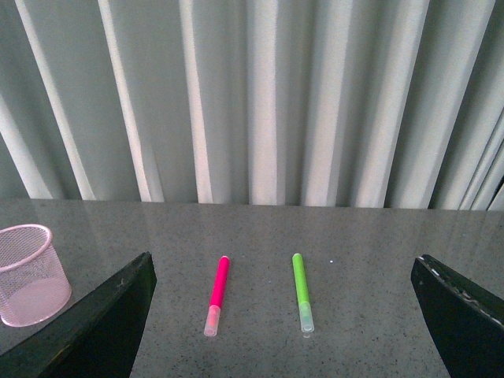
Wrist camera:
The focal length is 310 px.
Along the direction of approach, how far does the pink pen at (219, 285) lie ahead of the tips, in centimeters? A rough figure will do. Tell me briefly. -> 24 cm or so.
In the wrist view, how should the gripper be shifted to sit in line with the pink pen at (219, 285), in centimeters? A rough figure will do. Reply in plain English. -> 6 cm to the left and 26 cm down to line up with the pink pen at (219, 285).
